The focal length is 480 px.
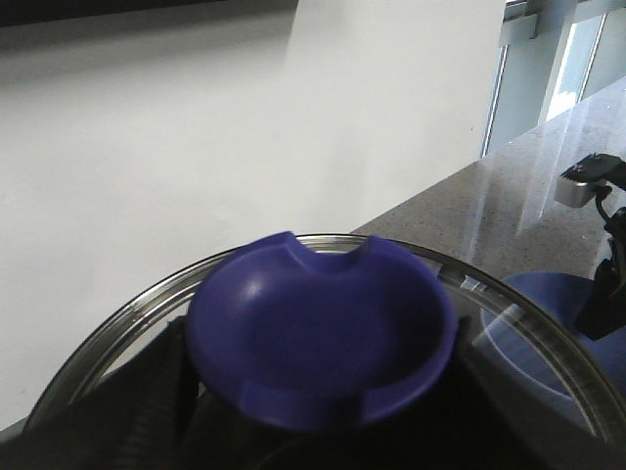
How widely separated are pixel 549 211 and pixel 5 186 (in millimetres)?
627

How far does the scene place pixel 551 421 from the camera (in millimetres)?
73

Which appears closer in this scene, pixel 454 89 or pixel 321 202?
pixel 321 202

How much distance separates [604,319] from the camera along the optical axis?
16.26 inches

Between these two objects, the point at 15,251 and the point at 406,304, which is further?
the point at 15,251

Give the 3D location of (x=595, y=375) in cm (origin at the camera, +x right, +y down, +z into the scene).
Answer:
(8.6, 4.9, 14.8)

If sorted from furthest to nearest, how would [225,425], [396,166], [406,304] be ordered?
[396,166] → [225,425] → [406,304]

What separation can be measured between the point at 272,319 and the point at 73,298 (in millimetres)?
336

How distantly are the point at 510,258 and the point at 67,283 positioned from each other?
0.468 metres

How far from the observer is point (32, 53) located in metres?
0.301

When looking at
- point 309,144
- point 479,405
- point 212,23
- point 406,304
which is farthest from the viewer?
point 309,144

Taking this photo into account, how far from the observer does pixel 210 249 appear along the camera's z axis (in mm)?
467

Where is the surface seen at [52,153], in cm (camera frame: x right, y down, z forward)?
(-17.8, -4.2, 33.1)

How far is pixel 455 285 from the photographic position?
0.575ft

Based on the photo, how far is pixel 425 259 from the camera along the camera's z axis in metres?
0.180

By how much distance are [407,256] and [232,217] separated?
375 mm

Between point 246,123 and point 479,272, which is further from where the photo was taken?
point 246,123

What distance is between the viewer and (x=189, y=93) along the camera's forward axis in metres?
0.387

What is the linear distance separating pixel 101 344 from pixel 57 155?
22.3 cm

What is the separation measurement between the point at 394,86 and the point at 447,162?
0.681 ft

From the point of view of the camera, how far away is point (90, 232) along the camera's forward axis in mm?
372

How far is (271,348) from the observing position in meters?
0.099

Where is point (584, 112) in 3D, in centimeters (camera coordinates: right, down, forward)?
(54.0, -20.6, 97.1)
